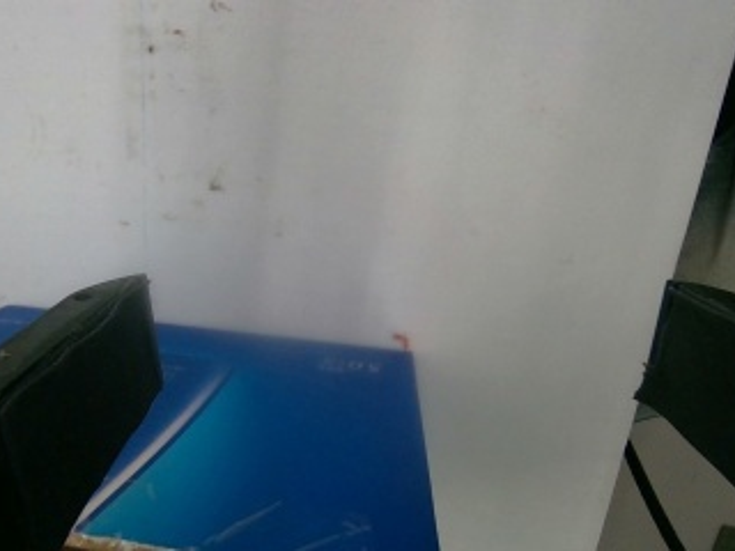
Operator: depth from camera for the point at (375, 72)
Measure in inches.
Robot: 10.1 inches.
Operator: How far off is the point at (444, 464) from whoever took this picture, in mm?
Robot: 317 millimeters.
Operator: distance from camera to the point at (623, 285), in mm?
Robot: 285 millimeters.
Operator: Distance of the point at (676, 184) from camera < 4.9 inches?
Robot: No.
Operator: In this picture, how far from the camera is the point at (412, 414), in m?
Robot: 0.227 meters.
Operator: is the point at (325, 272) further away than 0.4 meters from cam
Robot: No.
